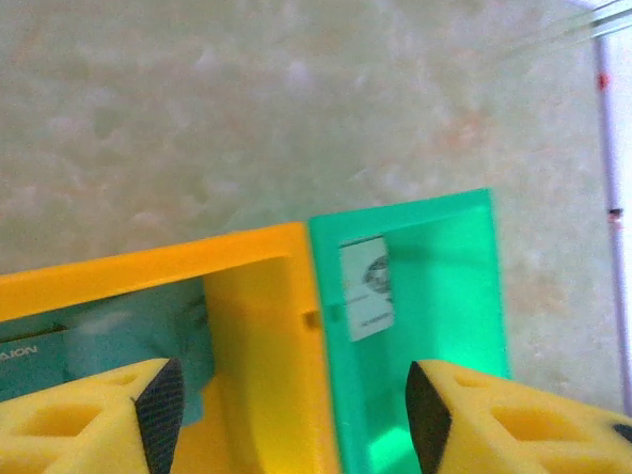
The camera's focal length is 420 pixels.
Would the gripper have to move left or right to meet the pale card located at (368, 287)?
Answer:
right
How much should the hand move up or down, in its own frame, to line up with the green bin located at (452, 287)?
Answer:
down by 7.3 cm
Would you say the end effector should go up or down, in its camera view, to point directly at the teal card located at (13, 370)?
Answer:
down
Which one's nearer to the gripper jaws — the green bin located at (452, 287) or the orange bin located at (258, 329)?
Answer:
the orange bin
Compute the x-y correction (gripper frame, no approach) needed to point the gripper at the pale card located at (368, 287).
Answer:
right by 4.4 cm, down by 8.5 cm
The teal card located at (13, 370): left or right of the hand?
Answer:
left
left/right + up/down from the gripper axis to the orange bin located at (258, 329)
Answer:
left by 1.4 cm, down by 4.3 cm
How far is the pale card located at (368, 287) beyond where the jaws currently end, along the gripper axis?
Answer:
13.4 cm
